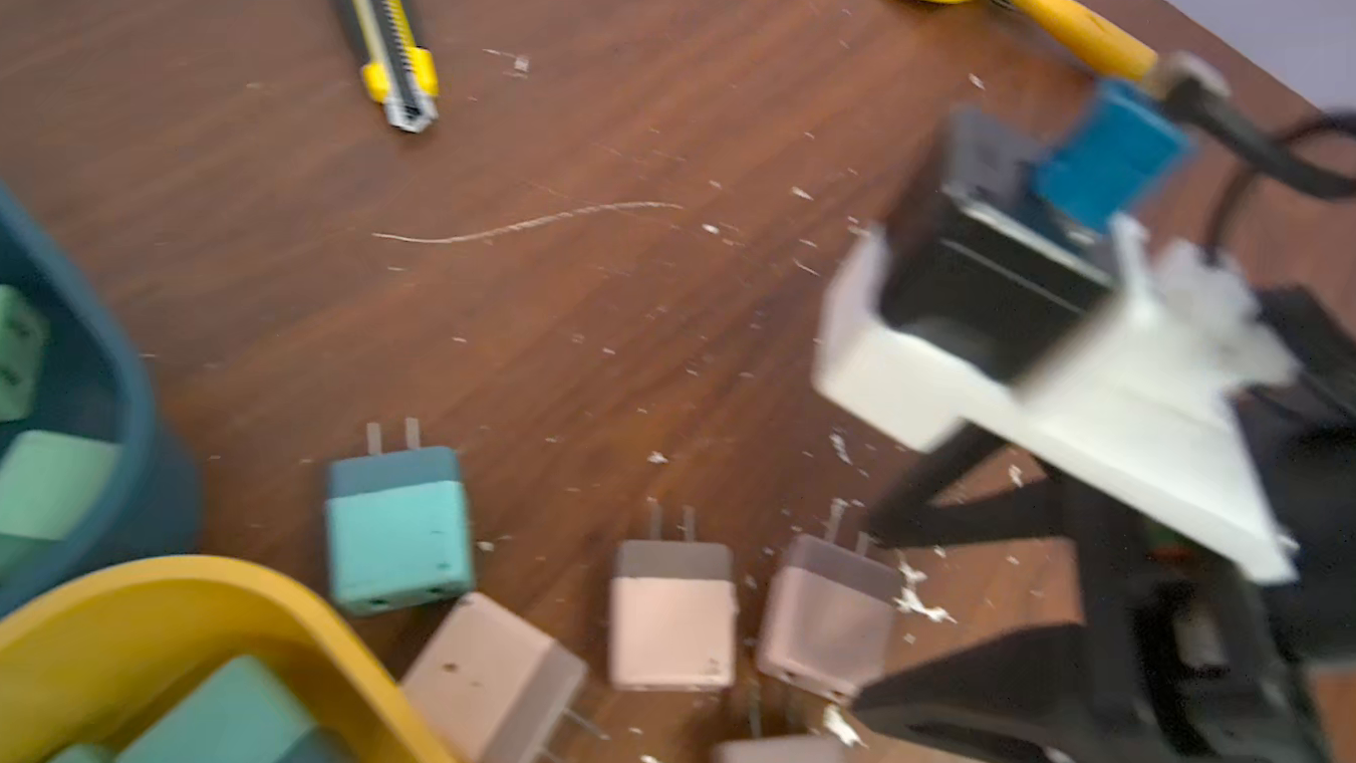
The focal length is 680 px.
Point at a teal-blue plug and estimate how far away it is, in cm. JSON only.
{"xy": [397, 498], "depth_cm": 22.2}
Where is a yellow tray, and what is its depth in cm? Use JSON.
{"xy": [89, 661], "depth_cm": 17.3}
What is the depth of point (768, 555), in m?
0.27
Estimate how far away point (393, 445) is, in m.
0.26
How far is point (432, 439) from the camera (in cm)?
26.1
